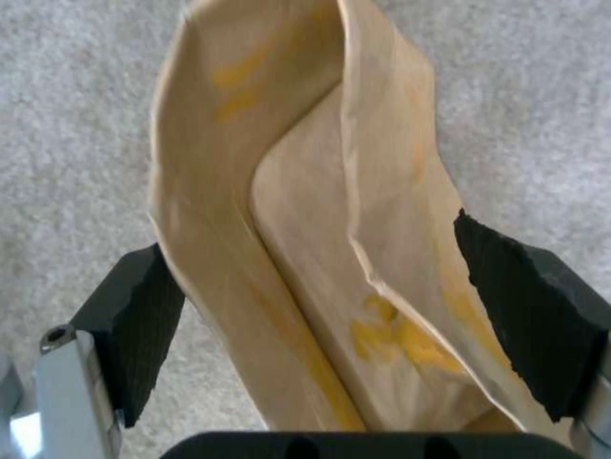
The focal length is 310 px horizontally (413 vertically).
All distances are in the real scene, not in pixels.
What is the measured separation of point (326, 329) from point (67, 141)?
0.145 meters

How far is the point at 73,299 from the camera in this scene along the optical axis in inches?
6.31

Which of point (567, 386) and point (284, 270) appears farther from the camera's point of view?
point (284, 270)

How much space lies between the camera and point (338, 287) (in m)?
0.146

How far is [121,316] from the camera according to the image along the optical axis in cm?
7.3

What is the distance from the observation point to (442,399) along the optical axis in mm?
144

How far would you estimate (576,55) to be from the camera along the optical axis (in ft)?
0.437

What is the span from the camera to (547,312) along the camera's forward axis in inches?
3.15

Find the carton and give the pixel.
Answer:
[305,255]

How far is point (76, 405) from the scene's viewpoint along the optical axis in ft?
0.193

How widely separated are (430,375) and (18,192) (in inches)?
8.44

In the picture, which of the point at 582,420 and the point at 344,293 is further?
the point at 344,293

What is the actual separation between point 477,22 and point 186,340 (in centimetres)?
17.5

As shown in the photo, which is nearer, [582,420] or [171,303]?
[582,420]

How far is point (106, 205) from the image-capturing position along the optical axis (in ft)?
0.504

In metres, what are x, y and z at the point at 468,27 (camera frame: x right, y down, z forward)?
(0.072, -0.066, 0.135)

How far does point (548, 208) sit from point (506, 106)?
0.039 m

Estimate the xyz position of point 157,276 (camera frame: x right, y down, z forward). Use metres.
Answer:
(-0.043, 0.010, 0.090)
